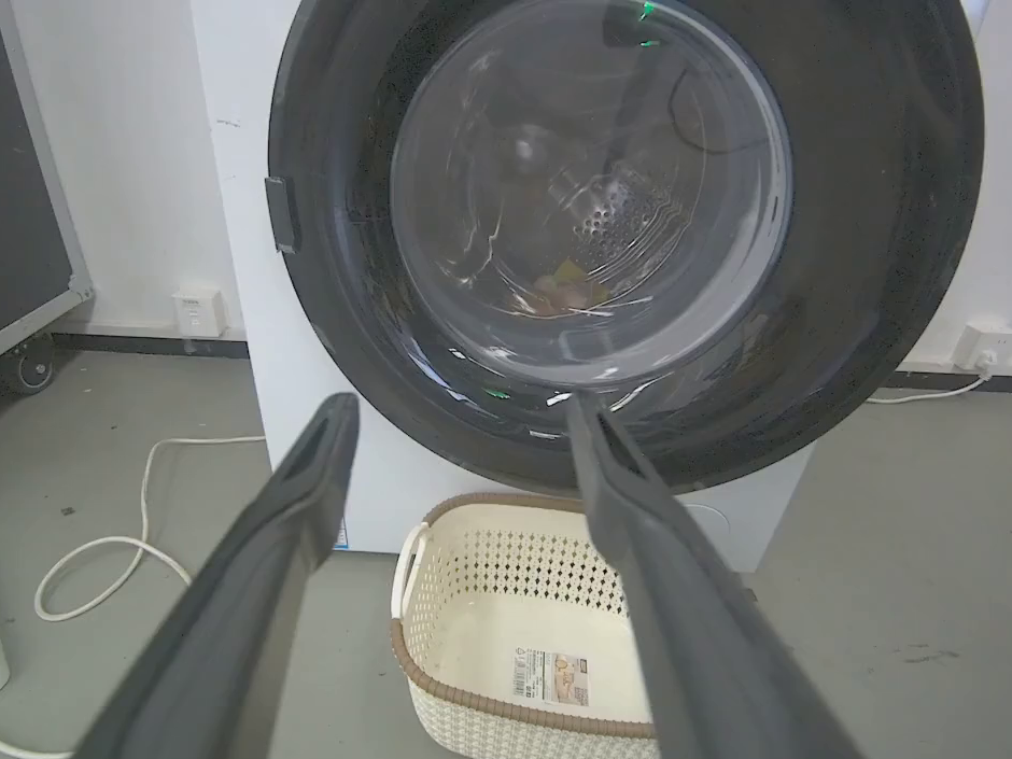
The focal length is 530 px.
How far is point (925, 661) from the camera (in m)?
0.610
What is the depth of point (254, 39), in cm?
40.9
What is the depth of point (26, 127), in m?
0.936
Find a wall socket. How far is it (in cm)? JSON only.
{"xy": [986, 337], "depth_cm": 106.0}
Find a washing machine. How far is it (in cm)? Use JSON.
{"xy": [618, 200], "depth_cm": 48.7}
